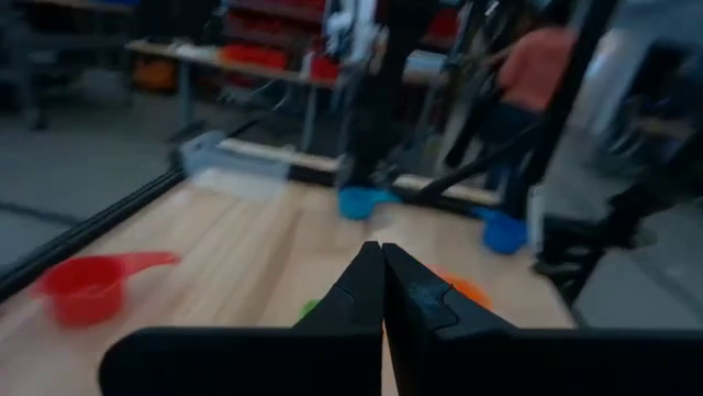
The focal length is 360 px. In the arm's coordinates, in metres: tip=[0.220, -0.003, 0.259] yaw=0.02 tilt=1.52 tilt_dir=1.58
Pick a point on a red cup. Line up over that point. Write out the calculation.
Red cup: pixel (81, 284)
Where the gripper would land: below the picture
Gap right in the picture ≈ -0.283 m
Gap up in the picture ≈ 0.244 m
Picture right, in the arm's axes = (cos(yaw), sin(yaw)) = (cos(0.02), sin(0.02)) = (1.000, 0.020)
Picture up, in the arm's axes = (-sin(yaw), cos(yaw)) = (-0.020, 1.000)
Move = gap right * picture right + gap up * picture up = -0.283 * (1.000, 0.020) + 0.244 * (-0.020, 1.000) = (-0.288, 0.238) m
Goal = tip + move = (0.220, -0.003) + (-0.288, 0.238) = (-0.068, 0.235) m
Distance to move = sqrt((-0.288)^2 + 0.238^2) = 0.374 m
Lined up already (within 0.02 m)? 0.374 >= 0.02, so no
